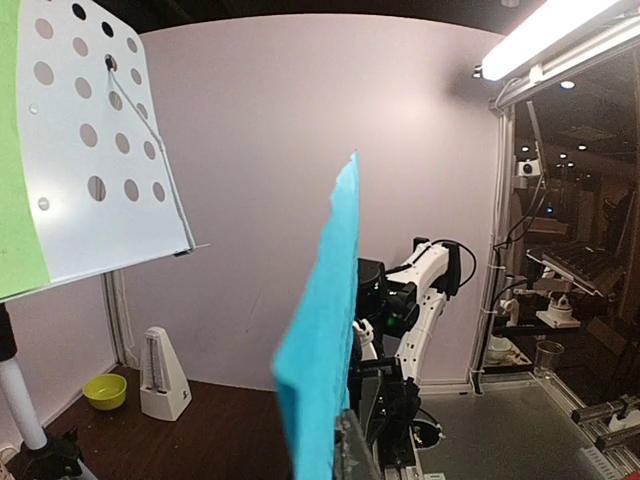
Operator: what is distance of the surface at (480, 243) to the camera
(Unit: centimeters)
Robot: 76.3 centimeters
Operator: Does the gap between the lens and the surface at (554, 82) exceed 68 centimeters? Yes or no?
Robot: no
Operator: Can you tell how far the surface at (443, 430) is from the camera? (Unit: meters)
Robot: 0.633 meters
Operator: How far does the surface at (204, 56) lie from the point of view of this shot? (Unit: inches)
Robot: 27.8 inches
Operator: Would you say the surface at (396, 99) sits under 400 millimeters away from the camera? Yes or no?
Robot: no
